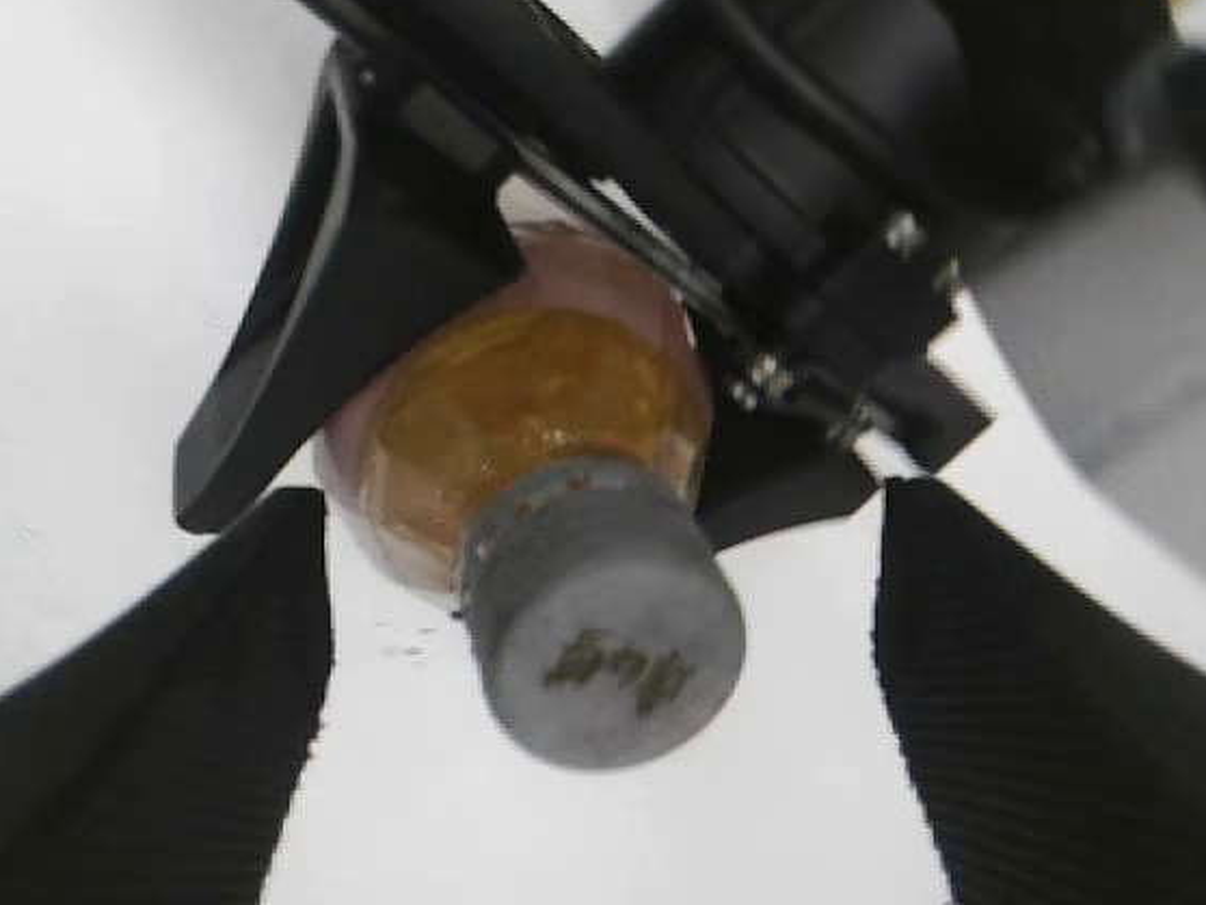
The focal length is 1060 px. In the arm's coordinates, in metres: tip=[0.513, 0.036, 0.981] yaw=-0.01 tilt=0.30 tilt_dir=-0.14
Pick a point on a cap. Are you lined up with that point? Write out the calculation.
Cap: pixel (601, 642)
Spot straight below the gripper: (613, 569)
Gap right in the picture ≈ -0.005 m
Gap up in the picture ≈ 0.001 m
Picture right, in the arm's axes = (cos(yaw), sin(yaw)) = (cos(-0.01), sin(-0.01)) = (1.000, -0.010)
Picture up, in the arm's axes = (-sin(yaw), cos(yaw)) = (0.010, 1.000)
Move = gap right × picture right + gap up × picture up = -0.005 × (1.000, -0.010) + 0.001 × (0.010, 1.000) = (-0.005, 0.001) m
New position = tip + move = (0.513, 0.036) + (-0.005, 0.001) = (0.508, 0.037) m
Length of the move = √((-0.005)² + 0.001²) = 0.005 m
Lined up (within 0.02 m)? 0.005 < 0.02, so yes
